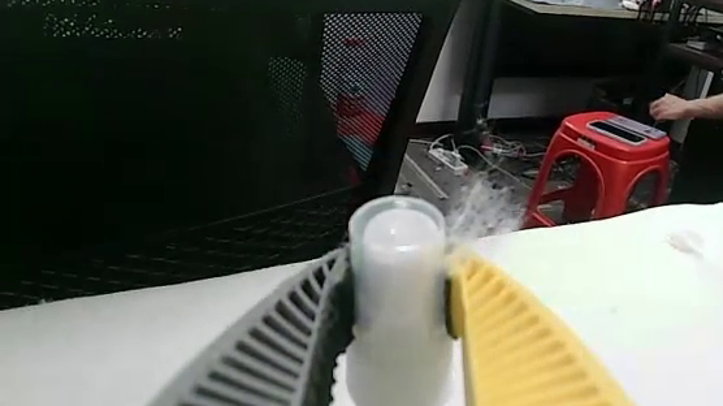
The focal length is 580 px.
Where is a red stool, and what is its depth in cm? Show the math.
Location: (619, 150)
Endpoints: (539, 173), (669, 154)
Size in the image = sqrt((669 - 539)**2 + (173 - 154)**2) = 131 px
True size ~ 34.1 cm
Distance = focal length * true size / size in the image = 580 * 34.1 / 131 = 151.0 cm
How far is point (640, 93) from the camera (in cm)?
196.8
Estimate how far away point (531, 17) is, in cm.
205.3
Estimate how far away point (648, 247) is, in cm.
47.7
